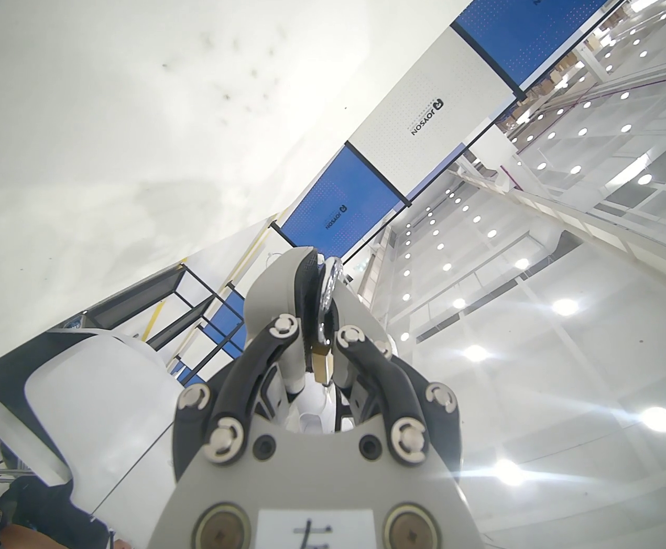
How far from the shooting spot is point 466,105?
7.904 ft

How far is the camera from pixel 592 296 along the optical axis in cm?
670.6

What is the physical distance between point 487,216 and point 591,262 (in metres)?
4.071

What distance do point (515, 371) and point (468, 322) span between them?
6.732ft

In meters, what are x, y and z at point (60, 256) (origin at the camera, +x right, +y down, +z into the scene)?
(-0.191, -0.012, 0.157)

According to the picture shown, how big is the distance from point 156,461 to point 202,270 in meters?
2.885

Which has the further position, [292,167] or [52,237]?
[292,167]

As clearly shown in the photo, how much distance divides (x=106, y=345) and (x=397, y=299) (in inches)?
440.19

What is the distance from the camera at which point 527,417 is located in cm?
675.9

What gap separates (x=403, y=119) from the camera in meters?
2.626

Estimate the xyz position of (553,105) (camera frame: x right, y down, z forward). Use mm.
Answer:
(8413, -6440, 9049)

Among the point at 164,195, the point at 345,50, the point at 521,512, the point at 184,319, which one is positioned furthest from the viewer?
the point at 521,512

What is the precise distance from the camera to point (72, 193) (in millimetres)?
127

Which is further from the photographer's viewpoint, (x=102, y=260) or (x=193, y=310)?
(x=193, y=310)

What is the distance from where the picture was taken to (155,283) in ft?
6.464

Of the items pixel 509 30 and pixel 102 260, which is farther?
pixel 509 30

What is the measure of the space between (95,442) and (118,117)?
1.464ft

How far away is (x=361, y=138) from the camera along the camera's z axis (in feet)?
9.322

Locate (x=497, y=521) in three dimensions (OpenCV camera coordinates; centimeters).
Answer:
(425.6, 638.4, 598.5)

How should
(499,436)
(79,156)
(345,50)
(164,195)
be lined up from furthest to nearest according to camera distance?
1. (499,436)
2. (345,50)
3. (164,195)
4. (79,156)

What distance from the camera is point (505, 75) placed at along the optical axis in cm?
221.5

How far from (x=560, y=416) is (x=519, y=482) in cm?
201.6

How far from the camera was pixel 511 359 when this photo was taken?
25.619ft
